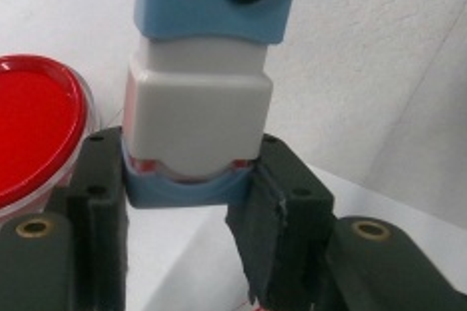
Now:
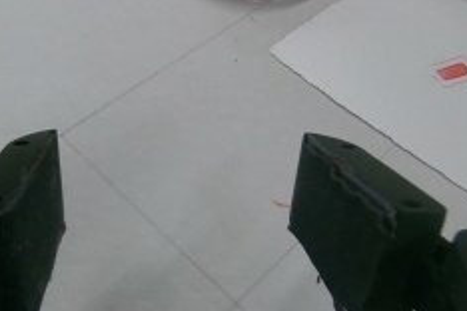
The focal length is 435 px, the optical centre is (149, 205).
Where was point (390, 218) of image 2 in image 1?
on the gripper
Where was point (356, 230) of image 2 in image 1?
on the gripper
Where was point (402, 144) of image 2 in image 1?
out of view
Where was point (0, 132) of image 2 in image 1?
out of view
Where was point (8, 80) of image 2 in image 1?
out of view
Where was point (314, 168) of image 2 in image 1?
on the gripper
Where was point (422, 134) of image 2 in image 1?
out of view
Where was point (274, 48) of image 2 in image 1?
out of view
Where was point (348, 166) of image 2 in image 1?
on the gripper
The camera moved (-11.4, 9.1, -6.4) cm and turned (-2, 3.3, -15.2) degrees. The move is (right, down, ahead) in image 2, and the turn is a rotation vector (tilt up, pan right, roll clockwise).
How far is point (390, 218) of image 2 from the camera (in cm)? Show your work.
Same point in image 1: it moves with the camera, so can't triangulate
Estimated depth ≈ 7.5 cm
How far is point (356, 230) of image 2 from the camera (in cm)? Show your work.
Same point in image 1: it moves with the camera, so can't triangulate
Estimated depth ≈ 8.4 cm
